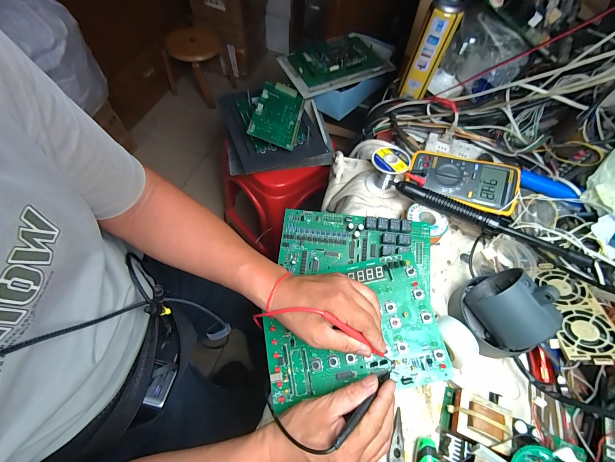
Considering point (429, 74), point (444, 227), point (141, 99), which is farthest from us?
point (141, 99)

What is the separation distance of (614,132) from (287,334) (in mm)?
650

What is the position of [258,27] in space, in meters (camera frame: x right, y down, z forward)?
(-0.276, -1.149, 1.631)

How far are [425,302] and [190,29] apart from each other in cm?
158.5

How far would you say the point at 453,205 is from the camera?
45.7cm

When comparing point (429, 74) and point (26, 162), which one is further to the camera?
point (429, 74)

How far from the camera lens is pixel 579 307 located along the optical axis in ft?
1.276

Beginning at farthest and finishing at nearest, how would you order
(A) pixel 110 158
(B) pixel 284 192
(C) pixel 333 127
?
(C) pixel 333 127
(B) pixel 284 192
(A) pixel 110 158

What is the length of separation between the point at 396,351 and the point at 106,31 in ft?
5.064

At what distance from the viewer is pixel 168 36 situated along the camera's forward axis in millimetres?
1269

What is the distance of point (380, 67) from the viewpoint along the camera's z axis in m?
0.847

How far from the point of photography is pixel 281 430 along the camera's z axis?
296 millimetres

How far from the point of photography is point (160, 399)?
36.8 centimetres

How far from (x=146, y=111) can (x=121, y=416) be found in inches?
63.38

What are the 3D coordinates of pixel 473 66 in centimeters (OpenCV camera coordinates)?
(39.1, -38.6, 67.6)

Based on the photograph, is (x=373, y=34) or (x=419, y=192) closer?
(x=419, y=192)

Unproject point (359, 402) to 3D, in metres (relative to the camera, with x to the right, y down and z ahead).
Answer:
(0.055, 0.178, 0.298)

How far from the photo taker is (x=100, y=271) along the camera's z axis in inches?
12.65

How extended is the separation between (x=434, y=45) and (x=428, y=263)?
44.6cm

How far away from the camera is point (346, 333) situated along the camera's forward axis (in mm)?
321

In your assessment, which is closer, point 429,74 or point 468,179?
point 468,179

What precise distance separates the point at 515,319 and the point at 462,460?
171 mm

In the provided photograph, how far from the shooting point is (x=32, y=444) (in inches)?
11.48
